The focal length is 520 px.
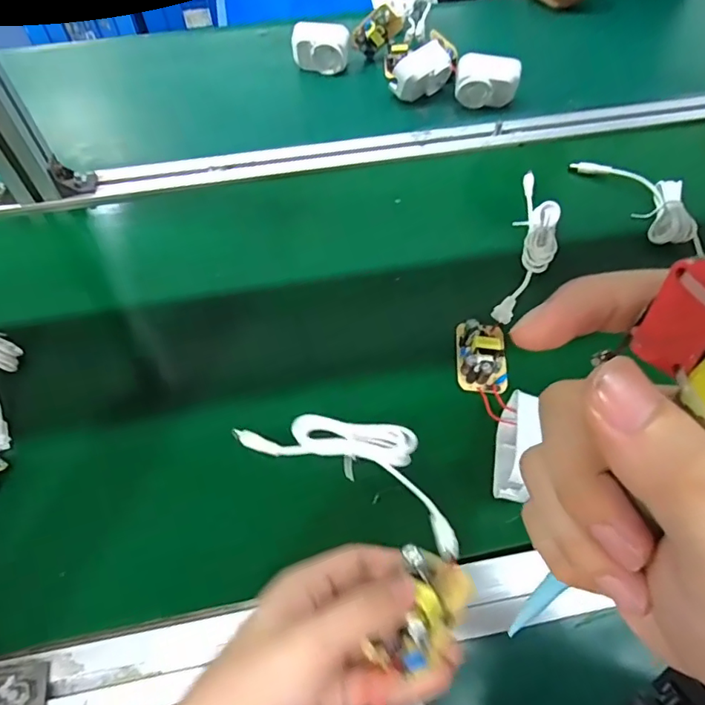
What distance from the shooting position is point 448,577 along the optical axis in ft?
0.888

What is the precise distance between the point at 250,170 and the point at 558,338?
0.470 meters

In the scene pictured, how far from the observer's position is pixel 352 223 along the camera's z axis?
1.798 ft

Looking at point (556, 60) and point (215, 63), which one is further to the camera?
point (556, 60)

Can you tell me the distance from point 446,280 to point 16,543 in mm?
421

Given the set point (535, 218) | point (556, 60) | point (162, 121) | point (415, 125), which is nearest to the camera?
point (535, 218)

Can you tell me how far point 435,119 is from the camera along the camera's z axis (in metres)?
0.593

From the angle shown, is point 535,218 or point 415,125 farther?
point 415,125

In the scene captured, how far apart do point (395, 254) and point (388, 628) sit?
38.8cm

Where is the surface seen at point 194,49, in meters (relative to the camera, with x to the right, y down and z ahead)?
(-0.225, -0.430, 0.732)

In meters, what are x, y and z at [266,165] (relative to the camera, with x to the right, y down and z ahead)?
(-0.091, -0.196, 0.543)

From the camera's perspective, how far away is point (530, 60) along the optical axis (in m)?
0.829

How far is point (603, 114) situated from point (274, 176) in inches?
14.23

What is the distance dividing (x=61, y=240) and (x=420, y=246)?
381mm

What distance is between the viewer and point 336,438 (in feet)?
1.179

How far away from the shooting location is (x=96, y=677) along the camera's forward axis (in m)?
0.295

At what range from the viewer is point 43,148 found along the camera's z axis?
495mm

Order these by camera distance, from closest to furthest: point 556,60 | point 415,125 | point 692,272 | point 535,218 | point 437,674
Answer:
point 692,272, point 437,674, point 535,218, point 415,125, point 556,60

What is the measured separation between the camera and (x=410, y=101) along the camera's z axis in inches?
24.01

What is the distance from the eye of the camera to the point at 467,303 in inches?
20.50

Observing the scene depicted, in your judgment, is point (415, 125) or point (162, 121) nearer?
point (415, 125)

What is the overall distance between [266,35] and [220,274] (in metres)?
0.409

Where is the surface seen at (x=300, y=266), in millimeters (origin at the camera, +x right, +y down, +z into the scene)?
(-56, -92, 552)
